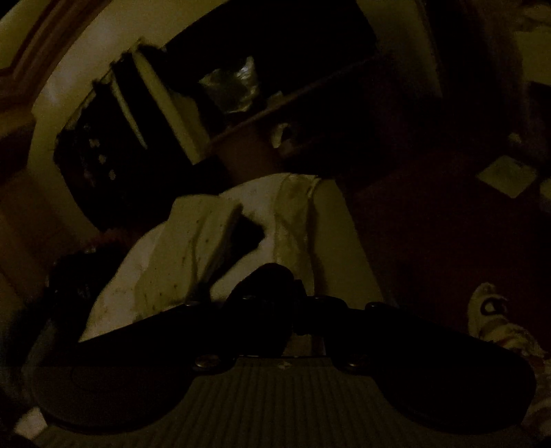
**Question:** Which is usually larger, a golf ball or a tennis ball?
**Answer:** A tennis ball is usually larger than a golf ball.

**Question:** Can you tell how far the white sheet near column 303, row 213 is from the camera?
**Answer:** 444 mm, roughly.

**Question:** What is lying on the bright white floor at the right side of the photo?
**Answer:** The floor on the right is dark, not bright white, and a flat pale rectangle and a light-coloured object that looks like a shoe are lying on it.

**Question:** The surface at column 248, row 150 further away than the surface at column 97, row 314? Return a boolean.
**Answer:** true

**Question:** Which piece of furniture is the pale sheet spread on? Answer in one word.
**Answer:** bed

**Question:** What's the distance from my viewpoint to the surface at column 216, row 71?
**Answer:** Roughly 1155 mm from the viewpoint.

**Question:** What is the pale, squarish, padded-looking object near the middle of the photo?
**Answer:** a pillow

